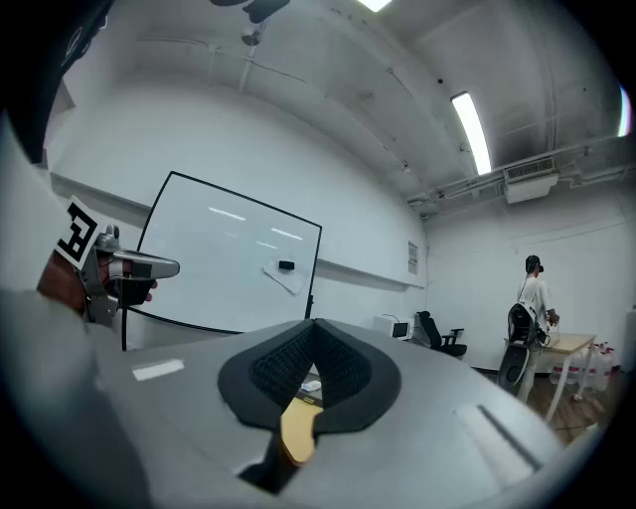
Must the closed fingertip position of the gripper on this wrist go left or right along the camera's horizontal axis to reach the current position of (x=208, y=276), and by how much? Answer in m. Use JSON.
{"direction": "left", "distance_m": 0.665}

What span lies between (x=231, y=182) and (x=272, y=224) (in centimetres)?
56.6

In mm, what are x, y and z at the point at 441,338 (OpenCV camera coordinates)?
(2336, 1663, 2105)

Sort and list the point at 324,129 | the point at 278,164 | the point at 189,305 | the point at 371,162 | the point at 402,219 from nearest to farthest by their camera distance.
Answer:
the point at 189,305
the point at 278,164
the point at 324,129
the point at 371,162
the point at 402,219

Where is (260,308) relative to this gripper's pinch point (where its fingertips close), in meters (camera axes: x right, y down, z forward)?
(-0.377, 0.341, 0.833)

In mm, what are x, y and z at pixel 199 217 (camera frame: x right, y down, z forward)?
(-757, -212, 801)

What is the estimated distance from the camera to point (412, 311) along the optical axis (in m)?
2.554

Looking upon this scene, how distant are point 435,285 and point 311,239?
9.929ft

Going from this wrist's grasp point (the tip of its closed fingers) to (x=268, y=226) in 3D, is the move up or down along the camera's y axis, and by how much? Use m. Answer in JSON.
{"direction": "up", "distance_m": 0.229}

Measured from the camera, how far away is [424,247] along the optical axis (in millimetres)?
3013

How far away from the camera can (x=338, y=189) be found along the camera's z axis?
1.761 metres

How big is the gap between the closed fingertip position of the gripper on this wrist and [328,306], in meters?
1.615

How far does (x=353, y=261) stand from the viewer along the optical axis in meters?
1.687

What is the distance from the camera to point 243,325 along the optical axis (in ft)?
2.837

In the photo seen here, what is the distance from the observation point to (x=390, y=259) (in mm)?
2133

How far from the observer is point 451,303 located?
2256 mm

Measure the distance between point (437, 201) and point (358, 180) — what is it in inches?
81.55

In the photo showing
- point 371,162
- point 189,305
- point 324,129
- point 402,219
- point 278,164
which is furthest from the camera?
point 402,219

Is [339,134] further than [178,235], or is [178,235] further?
[339,134]

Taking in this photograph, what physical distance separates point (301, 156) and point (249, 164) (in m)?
0.613

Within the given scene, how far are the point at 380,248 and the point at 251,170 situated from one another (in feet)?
6.025

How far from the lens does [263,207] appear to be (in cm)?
104.7

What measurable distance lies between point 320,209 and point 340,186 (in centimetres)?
50.2

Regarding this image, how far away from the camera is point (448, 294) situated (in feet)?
7.739

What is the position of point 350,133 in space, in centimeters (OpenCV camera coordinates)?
(45.1, -161.9, 174.9)

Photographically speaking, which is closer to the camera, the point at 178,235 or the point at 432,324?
the point at 178,235

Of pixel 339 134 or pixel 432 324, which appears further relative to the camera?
pixel 432 324
